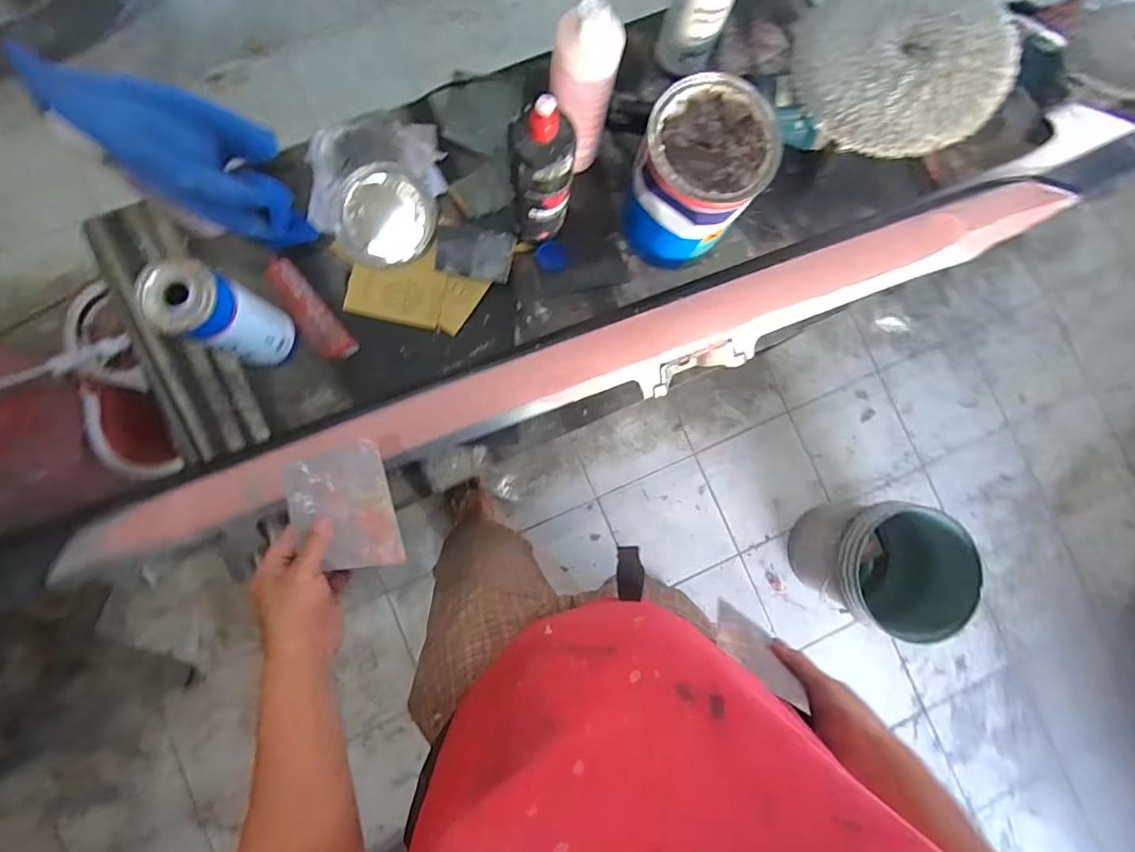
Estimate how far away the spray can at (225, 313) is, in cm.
63.0
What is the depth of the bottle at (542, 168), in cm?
65.2
